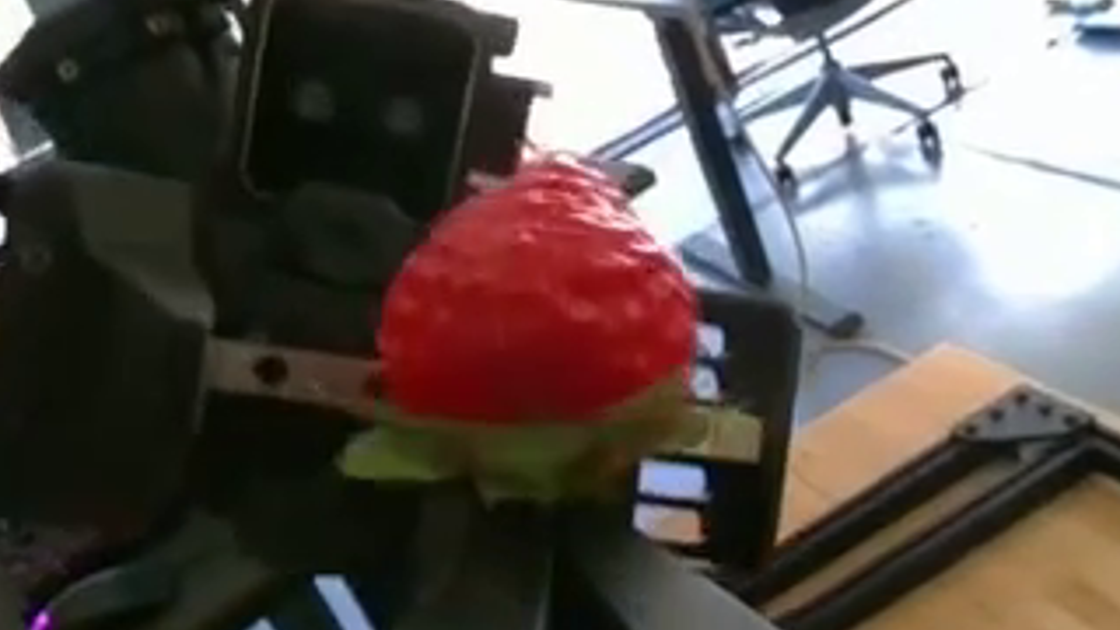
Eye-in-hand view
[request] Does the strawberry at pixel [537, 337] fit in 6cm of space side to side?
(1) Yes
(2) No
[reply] 1
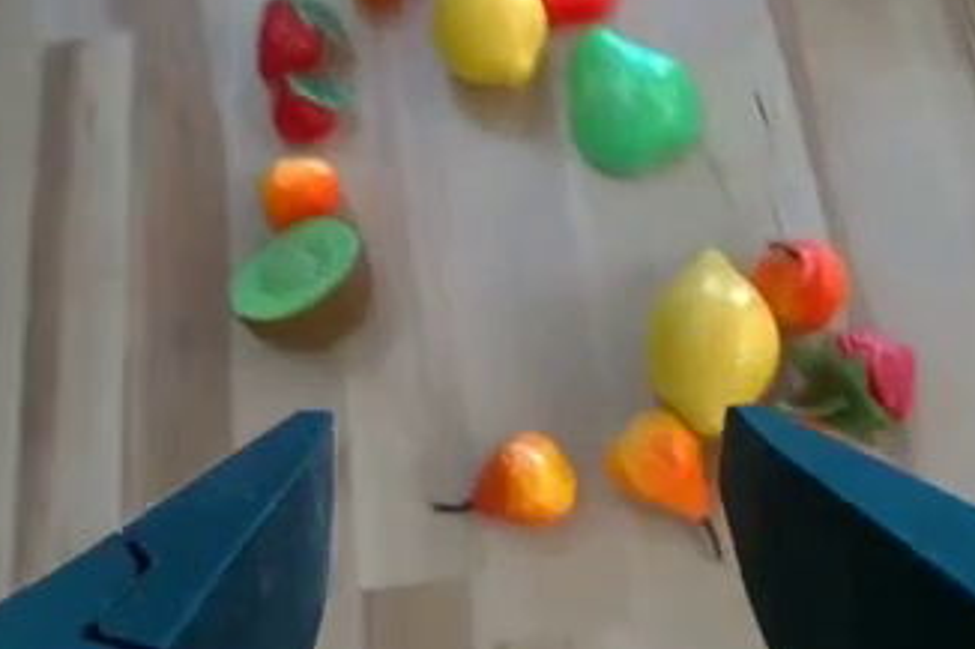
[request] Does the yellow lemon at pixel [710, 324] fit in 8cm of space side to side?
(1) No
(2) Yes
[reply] 2
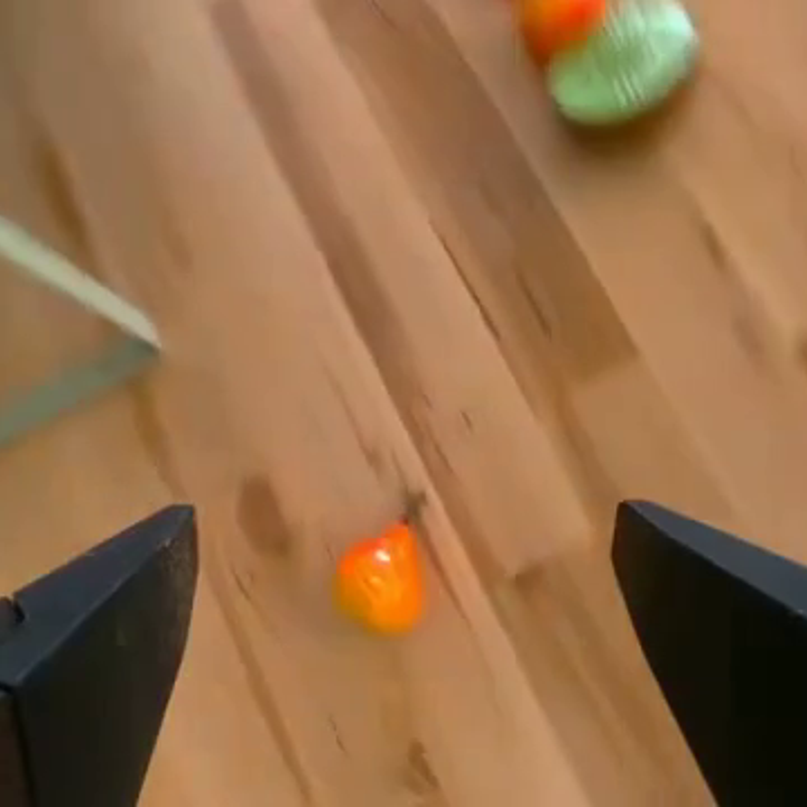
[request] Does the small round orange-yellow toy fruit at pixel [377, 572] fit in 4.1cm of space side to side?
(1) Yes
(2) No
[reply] 1
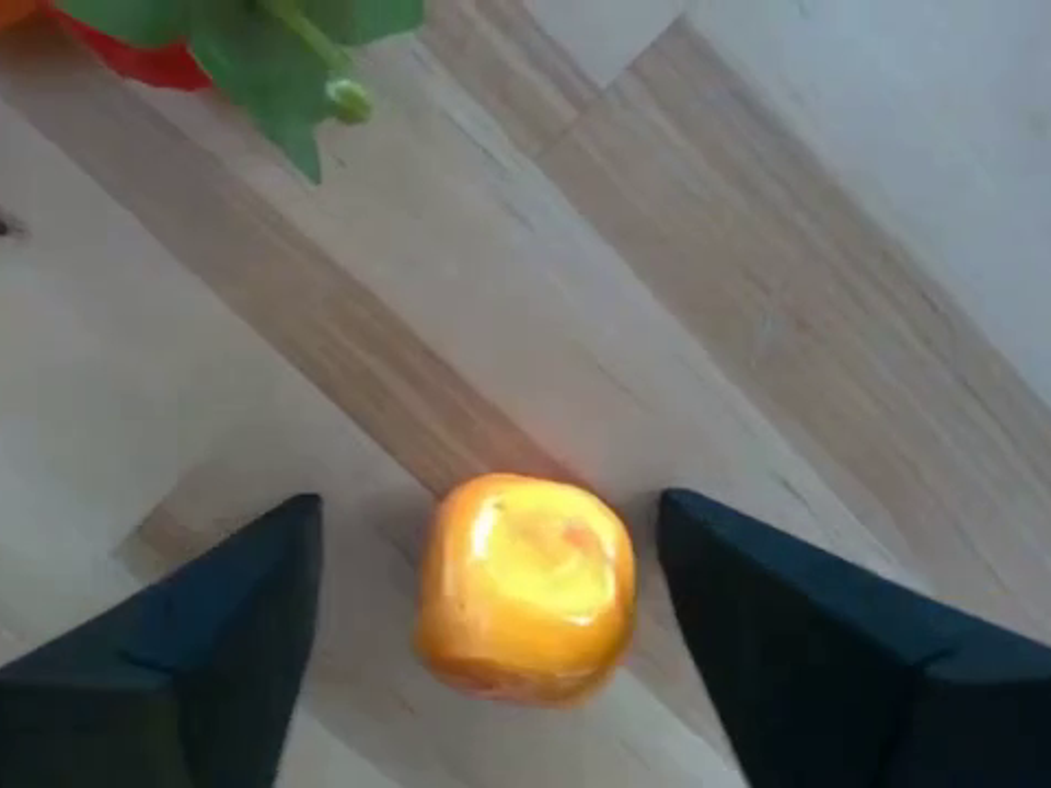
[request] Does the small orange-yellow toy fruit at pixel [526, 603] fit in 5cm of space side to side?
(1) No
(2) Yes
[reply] 2
